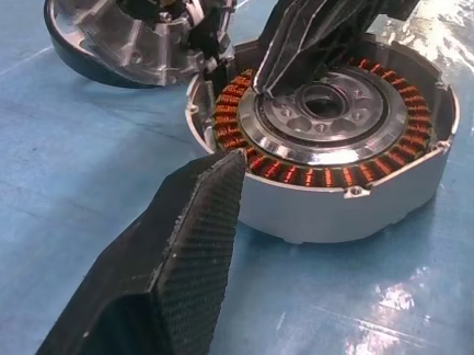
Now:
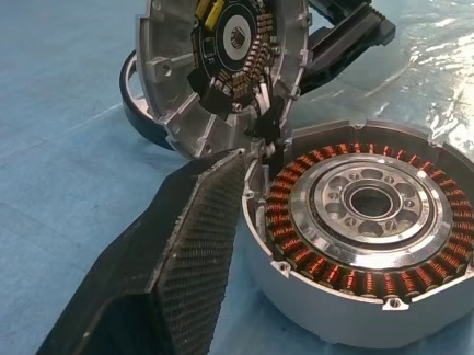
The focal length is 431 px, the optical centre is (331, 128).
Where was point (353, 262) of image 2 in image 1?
[310, 161]
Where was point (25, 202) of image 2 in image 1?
out of view
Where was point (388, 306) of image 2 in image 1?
[349, 194]
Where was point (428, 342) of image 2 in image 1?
[393, 235]
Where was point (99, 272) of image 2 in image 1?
on the gripper
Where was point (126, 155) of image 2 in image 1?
[63, 97]
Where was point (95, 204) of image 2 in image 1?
[32, 147]
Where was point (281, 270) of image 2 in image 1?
hidden
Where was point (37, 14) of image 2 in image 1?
out of view
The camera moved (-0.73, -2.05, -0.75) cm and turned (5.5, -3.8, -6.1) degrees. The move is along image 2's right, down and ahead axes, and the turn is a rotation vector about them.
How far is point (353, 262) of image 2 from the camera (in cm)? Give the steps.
Same point in image 1: (310, 161)
Lens distortion: small
Corrected for the turn = (310, 161) rotated by (-5.5, 3.8, 6.1) degrees = (333, 202)
Disparity in y = 202 − 262 = -60 px
Pixels from centre = 202 − 128 = 74 px
Depth = (focal length × move down − pixels from centre × move ahead) ÷ disparity = (431 × (-2.05) − 74 × (-0.75)) ÷ (-60) = (-883.55 − (-55.5)) ÷ (-60) = -828.05 ÷ (-60) = 13.8 cm
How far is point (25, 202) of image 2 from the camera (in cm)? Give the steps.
Same point in image 1: out of view, so can't triangulate
Depth by eye ≈ 17.4 cm
